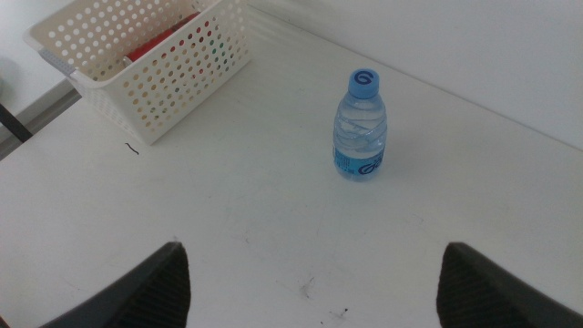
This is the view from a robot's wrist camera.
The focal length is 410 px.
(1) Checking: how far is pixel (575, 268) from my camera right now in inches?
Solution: ~18.5 in.
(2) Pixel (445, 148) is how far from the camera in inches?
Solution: ~22.5 in.
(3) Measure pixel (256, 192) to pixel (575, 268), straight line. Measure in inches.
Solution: ~15.4 in.
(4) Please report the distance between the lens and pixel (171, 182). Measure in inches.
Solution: ~22.9 in.
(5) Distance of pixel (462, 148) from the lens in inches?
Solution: ~22.4 in.
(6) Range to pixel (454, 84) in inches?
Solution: ~24.0 in.
